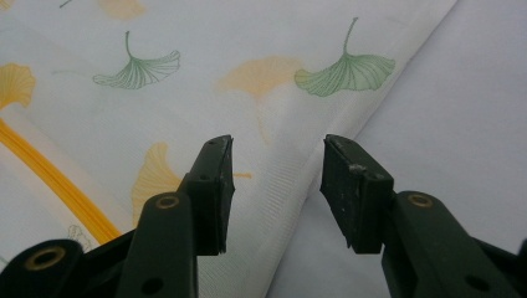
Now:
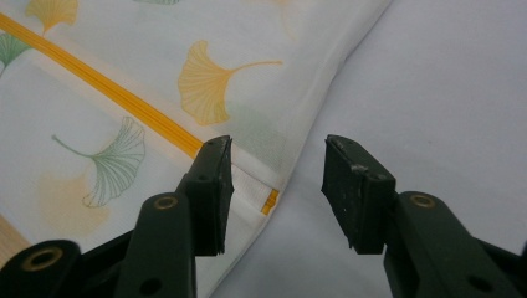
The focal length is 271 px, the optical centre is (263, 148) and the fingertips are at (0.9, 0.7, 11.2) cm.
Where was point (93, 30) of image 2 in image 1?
[49, 115]
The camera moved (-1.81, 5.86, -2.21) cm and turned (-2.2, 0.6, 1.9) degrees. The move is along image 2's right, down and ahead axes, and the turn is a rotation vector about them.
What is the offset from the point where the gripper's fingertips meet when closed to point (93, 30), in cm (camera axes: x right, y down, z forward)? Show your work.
Same point in image 1: (49, 115)
Lens distortion: small
Without the rotation = (49, 115) rotated by (2.2, -0.6, -1.9) degrees = (42, 111)
Disparity in y = 111 − 30 = 81 px
Pixels from centre = 111 − 148 = -37 px
Depth = (focal length × move down − pixels from centre × move ahead) / disparity = (271 × 5.86 − (-37) × (-2.21)) / 81 = (1588.06 − 81.77) / 81 = 1506.29 / 81 = 18.6 cm
Right of the camera = (x − centre x) × depth / focal length = (93 − 263) × 18.6 / 271 = -11.7 cm
Down from the camera = (y − centre y) × depth / focal length = (30 − 148) × 18.6 / 271 = -8.1 cm
From the fingertips = (right, down, depth) − fingertips = (-11.7, -8.1, 18.6) − (0.9, 0.7, 11.2) = (-12.6, -8.8, 7.4) cm
Would closing now pinch that exact spot? no
